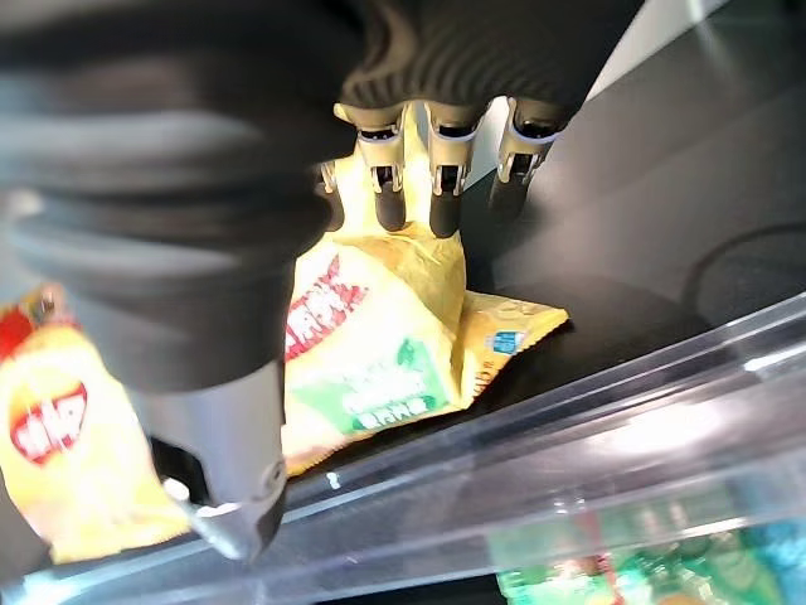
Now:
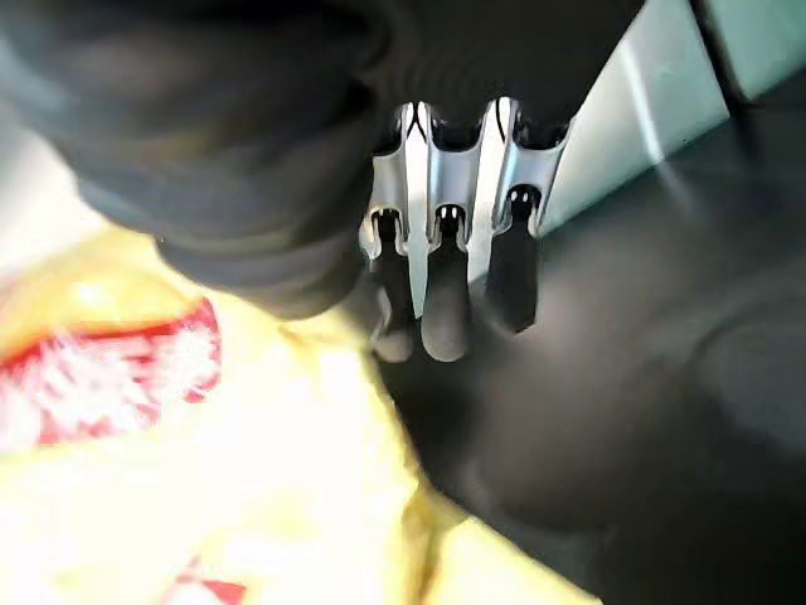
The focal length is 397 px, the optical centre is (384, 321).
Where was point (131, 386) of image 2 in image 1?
hidden
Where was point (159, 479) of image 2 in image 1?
hidden
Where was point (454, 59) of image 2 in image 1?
on the gripper
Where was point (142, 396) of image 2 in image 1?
hidden
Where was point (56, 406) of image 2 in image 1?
hidden
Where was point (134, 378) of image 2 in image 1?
hidden
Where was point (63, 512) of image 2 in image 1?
hidden
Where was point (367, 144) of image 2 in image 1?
on the gripper
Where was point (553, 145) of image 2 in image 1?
on the gripper
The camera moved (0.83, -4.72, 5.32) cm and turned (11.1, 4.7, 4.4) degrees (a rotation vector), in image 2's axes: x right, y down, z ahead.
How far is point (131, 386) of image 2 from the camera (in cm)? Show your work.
In image 1: hidden, so can't triangulate
Estimated depth ~ 19.3 cm
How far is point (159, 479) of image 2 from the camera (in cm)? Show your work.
In image 1: hidden, so can't triangulate
Estimated depth ~ 17.2 cm
